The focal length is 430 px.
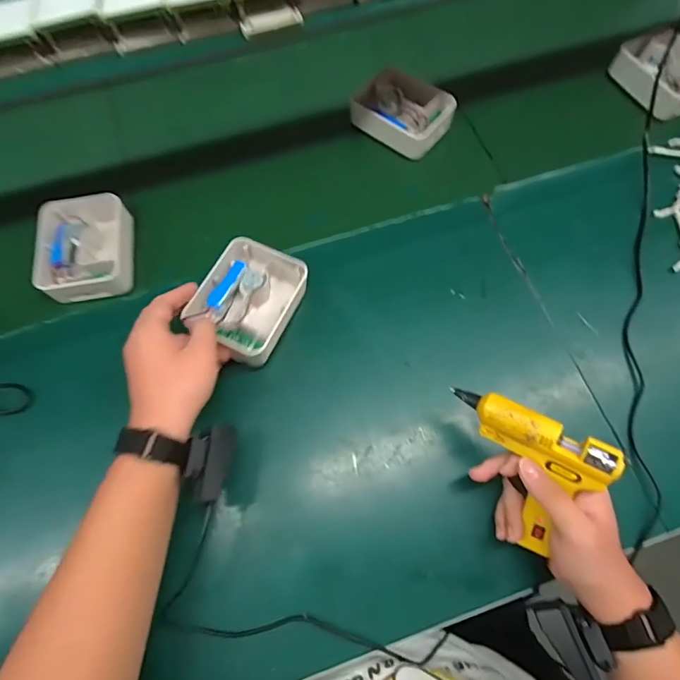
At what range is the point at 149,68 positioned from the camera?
71.6 cm

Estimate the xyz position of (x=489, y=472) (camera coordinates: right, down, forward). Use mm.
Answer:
(138, 123, 403)

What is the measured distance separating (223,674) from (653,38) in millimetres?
957

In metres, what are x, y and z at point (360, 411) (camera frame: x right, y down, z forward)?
(0.023, 0.079, 0.480)

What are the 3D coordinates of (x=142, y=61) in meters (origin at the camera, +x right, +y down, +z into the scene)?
(-0.324, -0.456, 0.710)

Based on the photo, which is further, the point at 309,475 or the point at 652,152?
the point at 652,152

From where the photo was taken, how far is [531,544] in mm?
400

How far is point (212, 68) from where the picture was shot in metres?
0.738

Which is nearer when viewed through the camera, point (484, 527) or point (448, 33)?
point (484, 527)

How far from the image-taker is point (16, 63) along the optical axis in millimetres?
683

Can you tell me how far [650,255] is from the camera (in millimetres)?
546

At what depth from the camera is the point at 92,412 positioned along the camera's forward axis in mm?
521

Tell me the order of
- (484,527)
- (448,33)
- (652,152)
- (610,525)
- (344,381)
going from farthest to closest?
(448,33)
(652,152)
(344,381)
(484,527)
(610,525)

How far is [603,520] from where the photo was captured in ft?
1.185

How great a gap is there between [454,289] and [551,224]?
15.4cm

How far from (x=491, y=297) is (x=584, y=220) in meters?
0.161

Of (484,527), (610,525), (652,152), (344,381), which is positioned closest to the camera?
(610,525)

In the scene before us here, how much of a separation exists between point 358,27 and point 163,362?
672 millimetres

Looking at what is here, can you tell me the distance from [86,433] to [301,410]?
10.36 inches

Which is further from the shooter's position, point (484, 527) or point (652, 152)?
point (652, 152)

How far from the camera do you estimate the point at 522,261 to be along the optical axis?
549 mm

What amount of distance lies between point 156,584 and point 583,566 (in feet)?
1.165

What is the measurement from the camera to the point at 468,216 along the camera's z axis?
1.864ft
